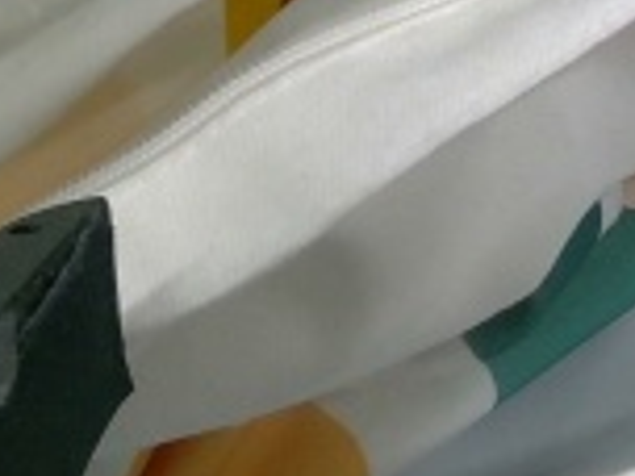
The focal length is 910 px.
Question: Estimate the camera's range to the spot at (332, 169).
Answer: approximately 0.104m

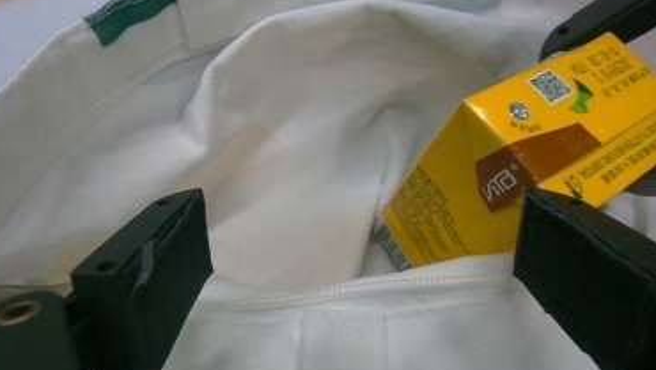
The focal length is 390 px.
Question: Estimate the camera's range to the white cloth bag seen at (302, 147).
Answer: approximately 0.203m

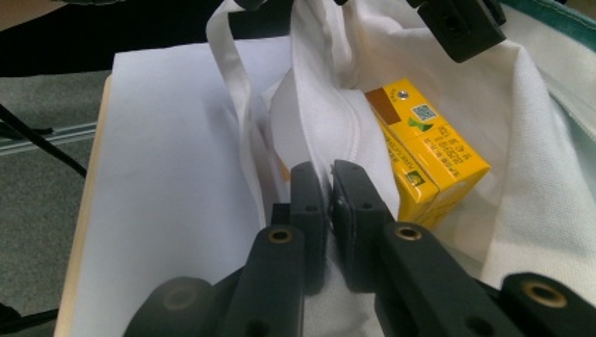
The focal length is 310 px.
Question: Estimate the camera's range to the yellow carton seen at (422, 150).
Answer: approximately 0.146m

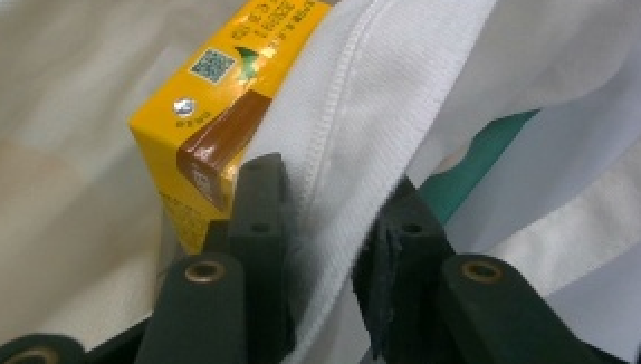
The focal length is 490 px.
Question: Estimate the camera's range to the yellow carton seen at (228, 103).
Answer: approximately 0.102m

